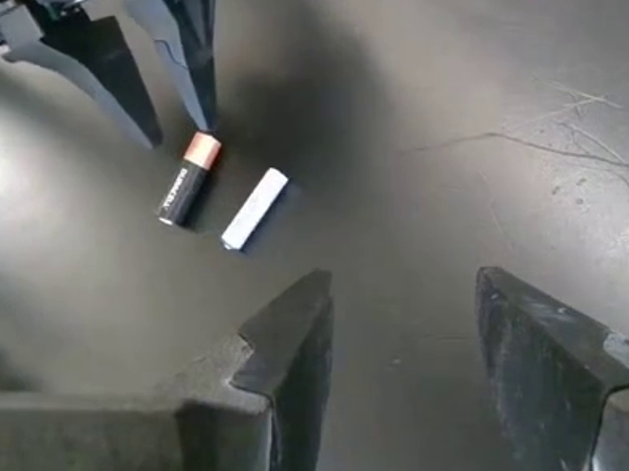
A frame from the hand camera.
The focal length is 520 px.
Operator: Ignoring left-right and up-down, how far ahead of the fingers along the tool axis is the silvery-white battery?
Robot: 136 mm
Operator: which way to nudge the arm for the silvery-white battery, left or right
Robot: Left
